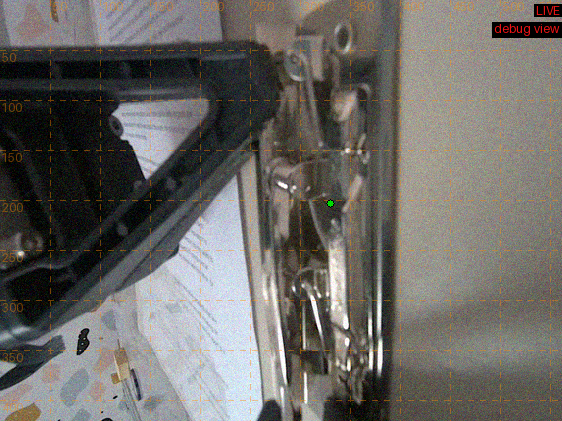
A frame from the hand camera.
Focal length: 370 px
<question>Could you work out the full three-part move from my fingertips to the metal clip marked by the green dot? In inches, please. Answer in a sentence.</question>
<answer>Go 0 in to the right, 2 in up and 0 in forward.</answer>
